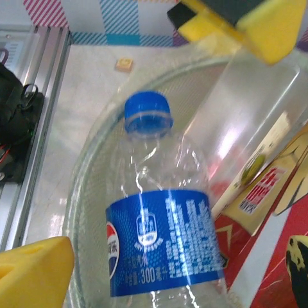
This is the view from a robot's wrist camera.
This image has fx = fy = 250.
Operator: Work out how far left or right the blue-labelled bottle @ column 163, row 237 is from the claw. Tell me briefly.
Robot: 0.7 centimeters to the left, more or less.
